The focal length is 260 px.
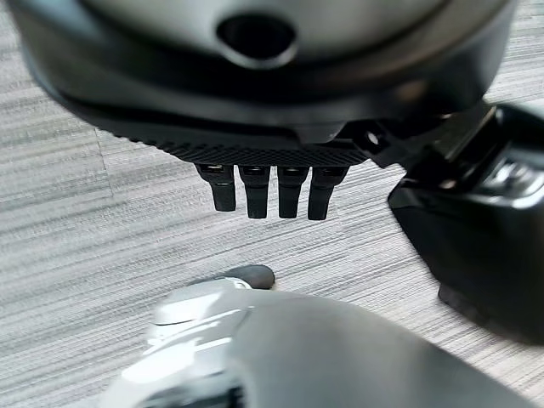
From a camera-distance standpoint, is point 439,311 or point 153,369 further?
point 439,311

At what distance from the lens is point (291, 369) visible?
11.0 centimetres

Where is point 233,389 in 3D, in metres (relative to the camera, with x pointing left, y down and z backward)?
(0.023, 0.080, -0.118)

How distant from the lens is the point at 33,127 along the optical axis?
0.483 meters

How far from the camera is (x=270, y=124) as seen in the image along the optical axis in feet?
0.202

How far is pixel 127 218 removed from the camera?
0.509 meters

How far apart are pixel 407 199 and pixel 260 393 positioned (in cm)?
9.4

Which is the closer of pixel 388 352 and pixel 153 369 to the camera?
pixel 388 352

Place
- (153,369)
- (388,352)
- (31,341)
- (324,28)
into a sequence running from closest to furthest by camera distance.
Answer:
(324,28), (388,352), (153,369), (31,341)

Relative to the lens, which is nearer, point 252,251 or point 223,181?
point 223,181

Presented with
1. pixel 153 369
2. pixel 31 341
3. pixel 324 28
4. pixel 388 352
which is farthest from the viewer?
pixel 31 341

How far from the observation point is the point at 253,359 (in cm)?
12.2

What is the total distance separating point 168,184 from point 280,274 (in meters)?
0.299

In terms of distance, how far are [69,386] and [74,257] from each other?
241mm

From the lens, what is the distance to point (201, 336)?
0.164 meters

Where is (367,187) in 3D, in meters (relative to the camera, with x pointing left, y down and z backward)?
(-0.198, -0.063, -0.611)

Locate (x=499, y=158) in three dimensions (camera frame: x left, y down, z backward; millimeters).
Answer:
(-48, -12, -58)

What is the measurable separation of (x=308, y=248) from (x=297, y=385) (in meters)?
0.477

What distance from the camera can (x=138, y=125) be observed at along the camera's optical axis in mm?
61

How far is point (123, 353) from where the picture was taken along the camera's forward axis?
0.497m

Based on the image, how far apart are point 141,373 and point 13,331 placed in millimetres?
513

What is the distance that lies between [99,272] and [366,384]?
0.558 meters

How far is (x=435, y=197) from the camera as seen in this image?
66 mm
